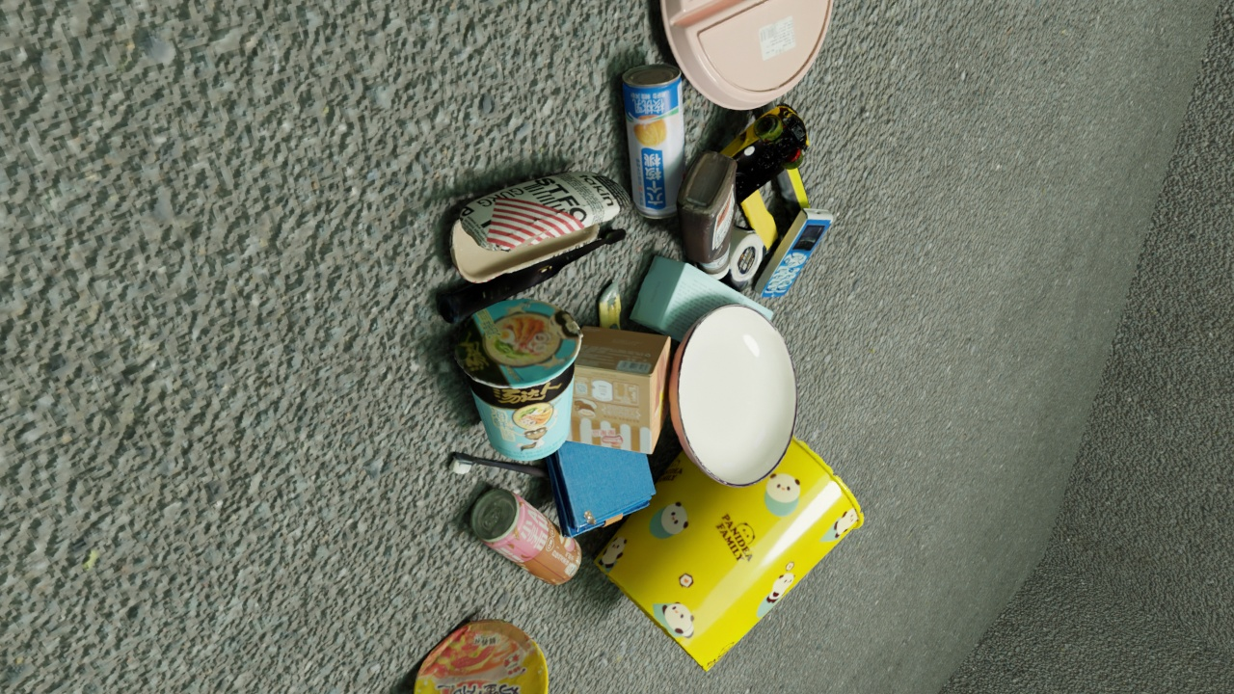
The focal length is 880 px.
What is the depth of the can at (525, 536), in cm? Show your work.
Edge pixels: (476, 500), (573, 576)
Real span across the line of sight ≈ 12.8 cm
Span in the image = √((573 − 476)² + (576 − 500)²) = 123 px
Distance from the camera = focal length × real span / span in the image = 880 × 12.8 / 123 = 91.6 cm
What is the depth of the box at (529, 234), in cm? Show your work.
Edge pixels: (451, 255), (625, 192)
Real span across the line of sight ≈ 16.0 cm
Span in the image = √((625 − 451)² + (255 − 192)²) = 185 px
Distance from the camera = focal length × real span / span in the image = 880 × 16.0 / 185 = 76.1 cm
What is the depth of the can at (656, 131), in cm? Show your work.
Edge pixels: (651, 64), (659, 218)
Real span across the line of sight ≈ 14.5 cm
Span in the image = √((659 − 651)² + (218 − 64)²) = 154 px
Distance from the camera = focal length × real span / span in the image = 880 × 14.5 / 154 = 82.9 cm
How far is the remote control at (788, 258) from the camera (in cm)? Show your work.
Edge pixels: (820, 209), (763, 297)
Real span across the line of sight ≈ 12.7 cm
Span in the image = √((820 − 763)² + (297 − 209)²) = 105 px
Distance from the camera = focal length × real span / span in the image = 880 × 12.7 / 105 = 106.4 cm
